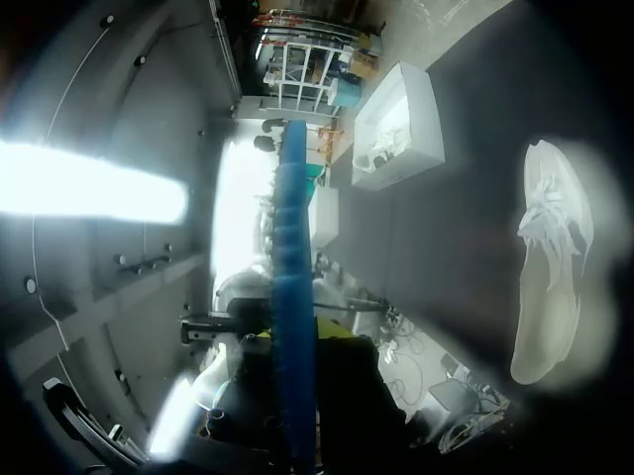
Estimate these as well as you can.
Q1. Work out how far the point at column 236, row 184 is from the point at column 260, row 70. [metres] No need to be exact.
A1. about 3.0 meters

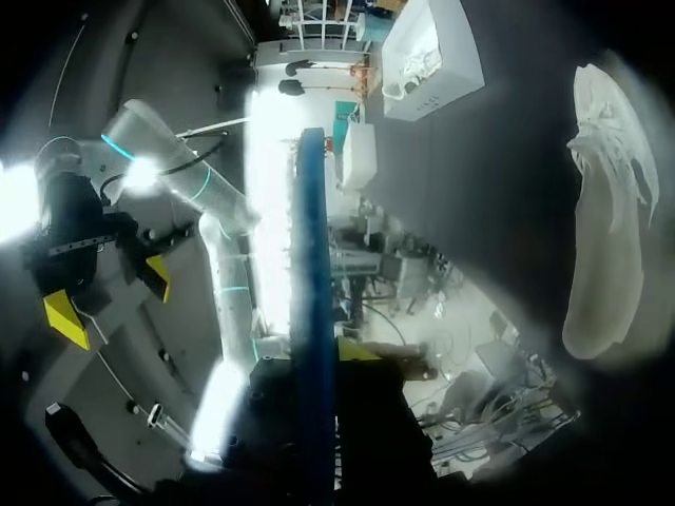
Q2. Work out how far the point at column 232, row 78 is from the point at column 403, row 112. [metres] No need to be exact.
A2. about 5.0 meters

